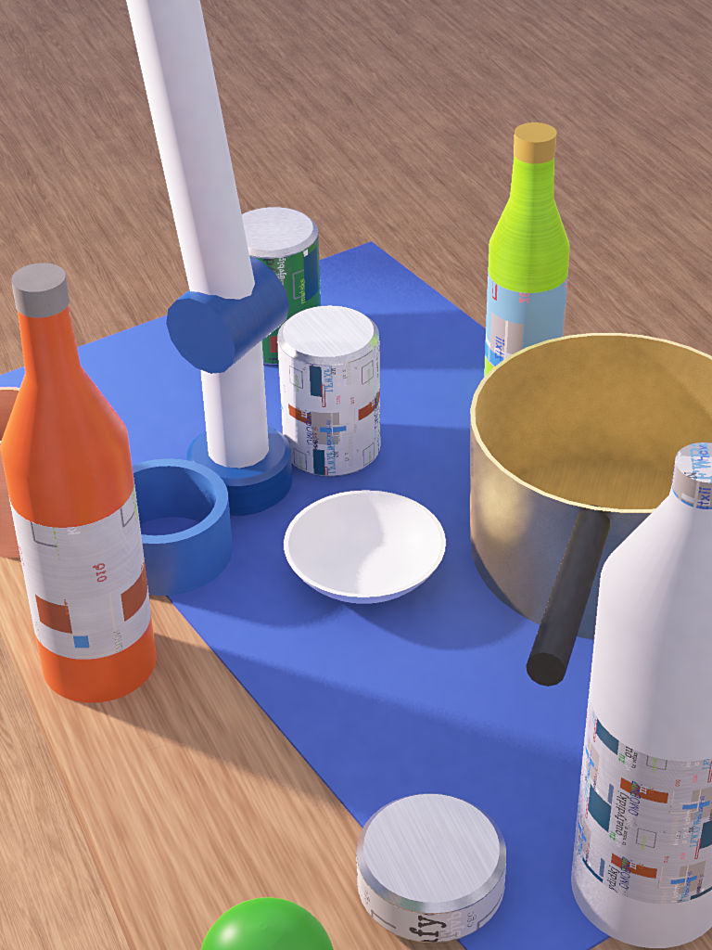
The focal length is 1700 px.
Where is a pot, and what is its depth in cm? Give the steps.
Position in the image: (578, 450)
Opposite edges: (490, 588), (642, 335)
Span in the image = √((642 − 490)² + (588 − 335)²) = 295 px
True span ≈ 21.4 cm
Depth = focal length × true span / span in the image = 1700 × 21.4 / 295 = 123.3 cm
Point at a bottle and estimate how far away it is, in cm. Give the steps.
Position in the image: (527, 253)
Opposite edges: (489, 249), (568, 252)
Span in the image = √((568 − 489)² + (252 − 249)²) = 79 px
True span ≈ 5.9 cm
Depth = focal length × true span / span in the image = 1700 × 5.9 / 79 = 127.0 cm
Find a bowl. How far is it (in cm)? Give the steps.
Position in the image: (364, 545)
Opposite edges: (285, 547), (444, 547)
Span in the image = 444 − 285 = 159 px
True span ≈ 11.0 cm
Depth = focal length × true span / span in the image = 1700 × 11.0 / 159 = 117.6 cm
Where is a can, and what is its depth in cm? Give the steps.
Position in the image: (330, 390)
Opposite edges: (327, 306), (332, 476)
Span in the image = √((332 − 327)² + (476 − 306)²) = 170 px
True span ≈ 12.6 cm
Depth = focal length × true span / span in the image = 1700 × 12.6 / 170 = 126.0 cm
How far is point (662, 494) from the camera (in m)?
1.249
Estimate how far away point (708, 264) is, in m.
3.018
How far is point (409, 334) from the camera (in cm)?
142.4
